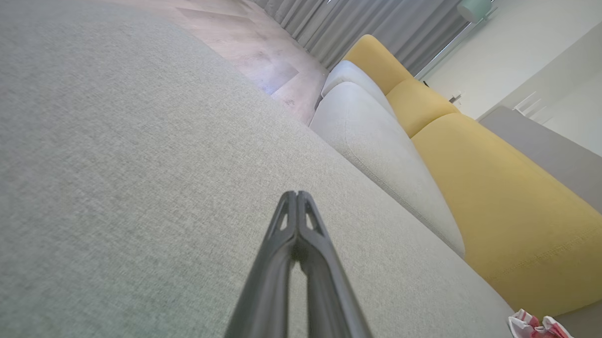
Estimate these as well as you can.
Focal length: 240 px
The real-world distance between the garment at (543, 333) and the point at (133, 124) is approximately 0.644 m.
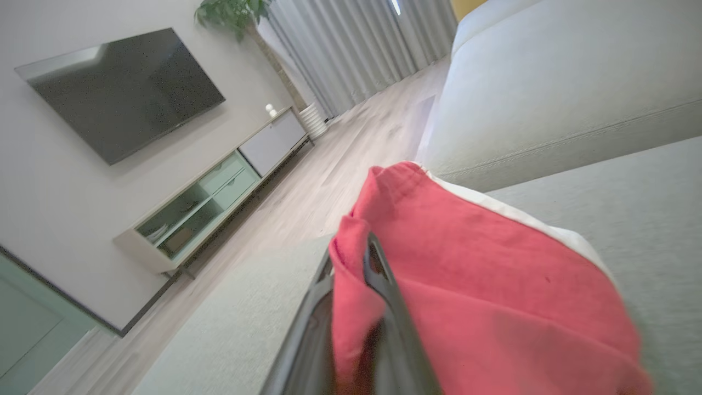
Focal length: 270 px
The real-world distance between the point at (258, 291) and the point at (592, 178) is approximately 0.438 m.
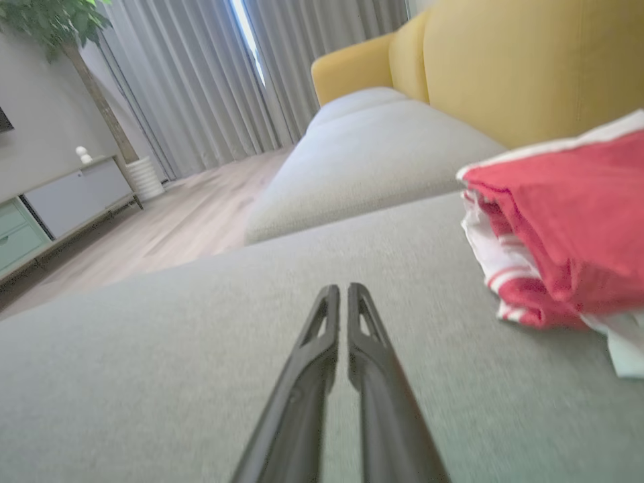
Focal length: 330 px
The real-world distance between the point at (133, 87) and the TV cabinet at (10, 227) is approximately 2.229 m.
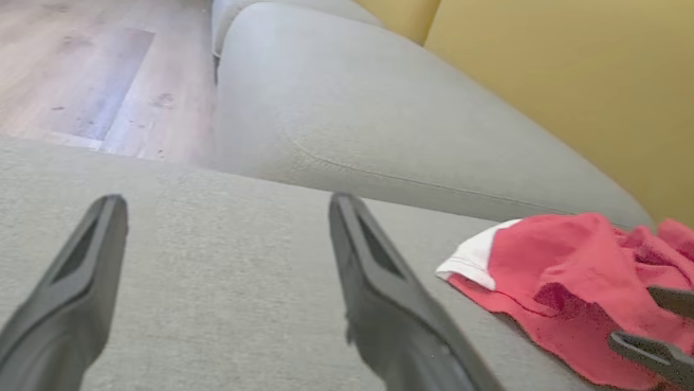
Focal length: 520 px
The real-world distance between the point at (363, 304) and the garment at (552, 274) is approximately 0.268 m.
